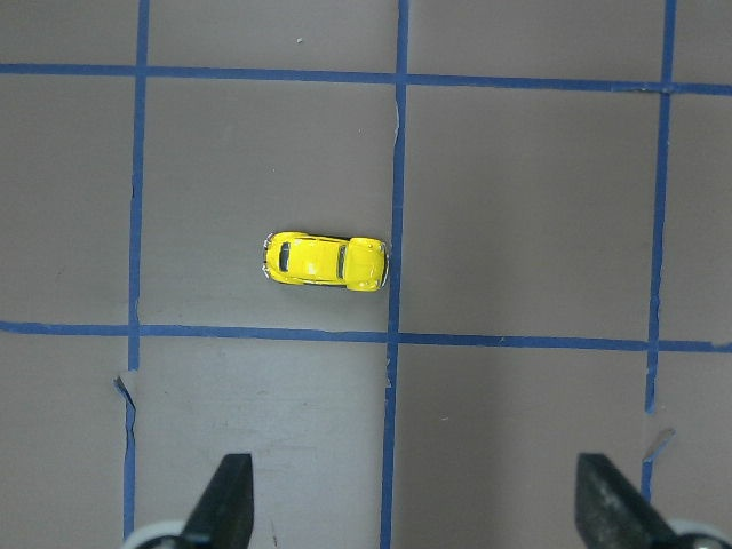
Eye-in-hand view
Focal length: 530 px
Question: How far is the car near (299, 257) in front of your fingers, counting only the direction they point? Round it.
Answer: about 31 centimeters

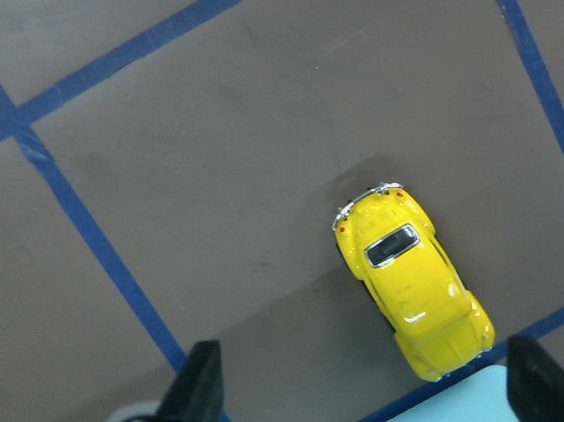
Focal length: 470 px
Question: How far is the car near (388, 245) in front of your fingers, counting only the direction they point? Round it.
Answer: about 6 centimeters

